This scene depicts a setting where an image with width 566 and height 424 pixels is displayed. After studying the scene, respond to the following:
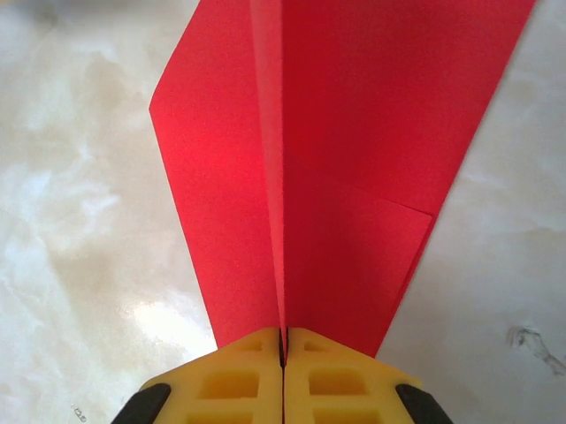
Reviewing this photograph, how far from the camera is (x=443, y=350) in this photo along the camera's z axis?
0.287 feet

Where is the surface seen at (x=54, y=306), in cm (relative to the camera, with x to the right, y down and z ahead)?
(-7.9, 3.1, 11.8)

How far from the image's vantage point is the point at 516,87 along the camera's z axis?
3.55 inches

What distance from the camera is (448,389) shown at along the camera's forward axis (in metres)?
0.086

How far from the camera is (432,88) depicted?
3.69 inches

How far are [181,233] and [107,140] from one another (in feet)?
0.147

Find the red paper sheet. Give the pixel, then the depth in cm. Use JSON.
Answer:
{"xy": [371, 124], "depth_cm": 9.7}

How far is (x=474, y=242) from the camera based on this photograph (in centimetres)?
8.9

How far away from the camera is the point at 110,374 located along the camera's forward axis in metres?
0.110

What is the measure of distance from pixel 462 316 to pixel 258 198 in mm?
64

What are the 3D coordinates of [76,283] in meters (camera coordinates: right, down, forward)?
(-0.070, 0.023, 0.117)

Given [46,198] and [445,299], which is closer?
[445,299]

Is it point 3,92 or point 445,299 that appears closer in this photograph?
point 445,299

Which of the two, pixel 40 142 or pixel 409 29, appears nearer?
pixel 409 29

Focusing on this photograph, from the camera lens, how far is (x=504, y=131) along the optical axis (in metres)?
0.090

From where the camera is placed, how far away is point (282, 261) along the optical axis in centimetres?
9.9

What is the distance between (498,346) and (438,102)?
65 mm

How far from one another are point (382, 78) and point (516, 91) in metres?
0.035

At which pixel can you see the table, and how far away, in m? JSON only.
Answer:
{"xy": [71, 230], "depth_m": 0.120}
